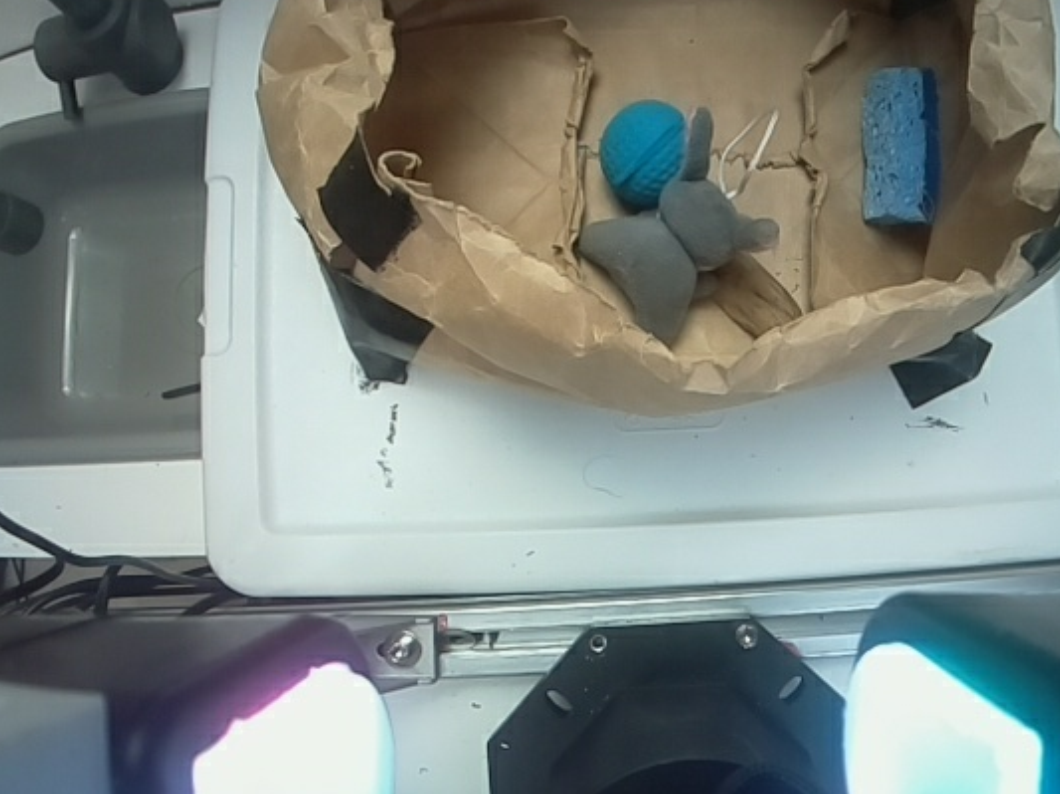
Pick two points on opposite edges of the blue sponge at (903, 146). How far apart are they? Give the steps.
Actual span: about 3.1 cm
Endpoints: (864, 146), (937, 146)
Apparent span = 937 - 864 = 73 px
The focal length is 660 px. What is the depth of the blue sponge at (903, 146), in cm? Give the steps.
Depth = focal length * actual span / apparent span = 660 * 3.1 / 73 = 28.0 cm
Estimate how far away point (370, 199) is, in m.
0.172
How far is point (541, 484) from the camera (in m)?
0.288
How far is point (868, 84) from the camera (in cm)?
28.3
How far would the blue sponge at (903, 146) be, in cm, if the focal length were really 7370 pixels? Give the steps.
Depth = focal length * actual span / apparent span = 7370 * 3.1 / 73 = 313.0 cm
